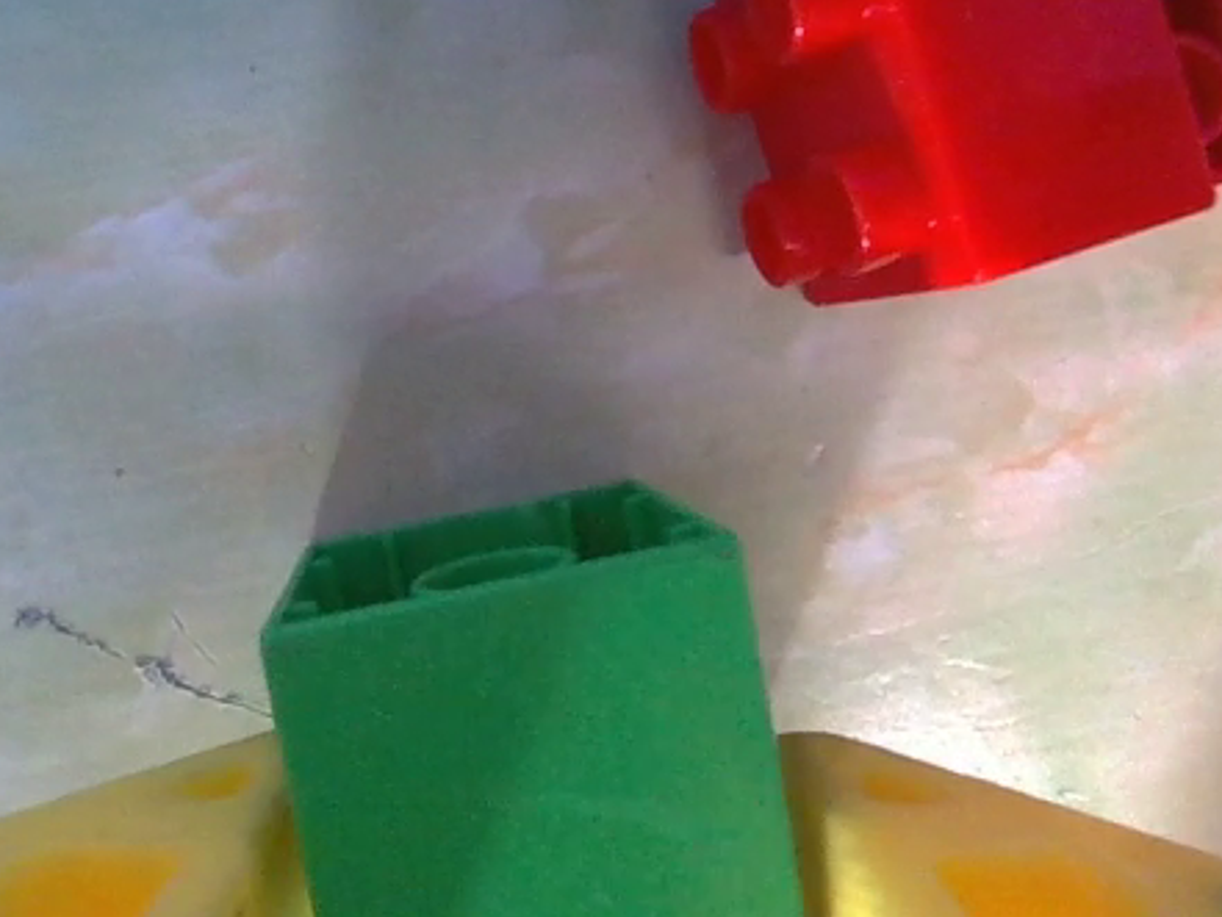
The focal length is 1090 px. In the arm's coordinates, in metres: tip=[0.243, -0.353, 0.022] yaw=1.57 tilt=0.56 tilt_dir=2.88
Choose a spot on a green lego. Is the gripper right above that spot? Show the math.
Green lego: at (525, 782)
Where the gripper would land: (550, 718)
Error right in the image: about -0.006 m
Error up in the image: about 0.003 m
Image right, in the arm's axes = (cos(yaw), sin(yaw)) = (cos(1.57), sin(1.57)) = (0.001, 1.000)
Image up, in the arm's axes = (-sin(yaw), cos(yaw)) = (-1.000, 0.001)
Move = error right * image right + error up * image up = -0.006 * (0.001, 1.000) + 0.003 * (-1.000, 0.001) = (-0.003, -0.006) m
Goal = tip + move = (0.243, -0.353) + (-0.003, -0.006) = (0.240, -0.359) m
Length of the move = sqrt((-0.003)^2 + (-0.006)^2) = 0.007 m
Lined up (within 0.02 m)? 0.007 < 0.02, so yes
